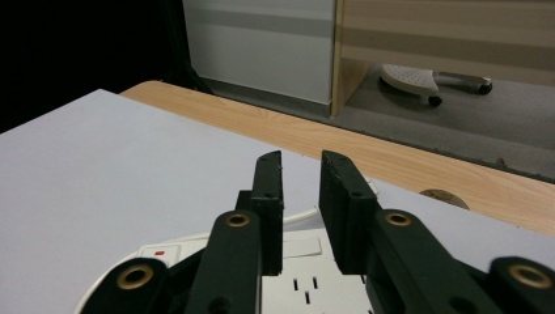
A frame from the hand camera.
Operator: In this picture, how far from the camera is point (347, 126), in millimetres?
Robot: 1470 millimetres
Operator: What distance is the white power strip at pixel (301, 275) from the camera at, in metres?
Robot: 0.188 metres
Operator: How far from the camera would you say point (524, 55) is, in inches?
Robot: 42.0 inches
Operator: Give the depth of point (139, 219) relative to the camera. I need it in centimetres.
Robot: 26.7 centimetres
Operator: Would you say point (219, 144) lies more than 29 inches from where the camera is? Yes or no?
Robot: no
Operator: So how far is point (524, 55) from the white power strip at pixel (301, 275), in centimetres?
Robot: 135.0 centimetres
